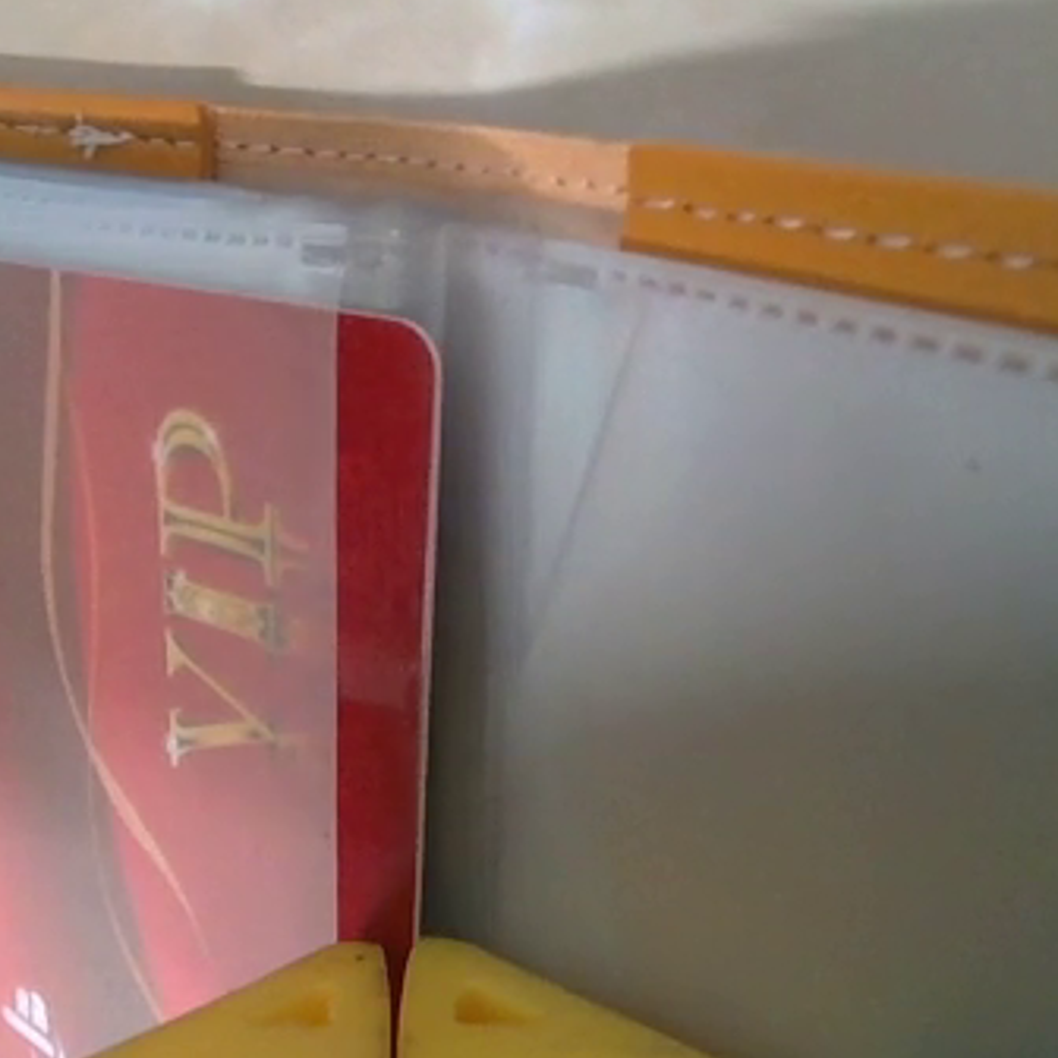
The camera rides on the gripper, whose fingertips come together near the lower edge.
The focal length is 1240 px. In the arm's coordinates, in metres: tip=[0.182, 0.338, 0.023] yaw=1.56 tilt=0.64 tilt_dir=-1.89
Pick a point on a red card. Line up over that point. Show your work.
Red card: pixel (177, 480)
Going straight down, the gripper lands at: (470, 945)
Error right in the image ≈ -0.018 m
Error up in the image ≈ 0.040 m
Image right, in the arm's axes = (cos(yaw), sin(yaw)) = (cos(1.56), sin(1.56)) = (0.011, 1.000)
Image up, in the arm's axes = (-sin(yaw), cos(yaw)) = (-1.000, 0.011)
Move = error right × image right + error up × image up = -0.018 × (0.011, 1.000) + 0.040 × (-1.000, 0.011) = (-0.040, -0.018) m
Goal = tip + move = (0.182, 0.338) + (-0.040, -0.018) = (0.142, 0.320) m
Distance to move = √((-0.040)² + (-0.018)²) = 0.044 m
Already lined up (within 0.02 m)? 0.044 ≥ 0.02, so no
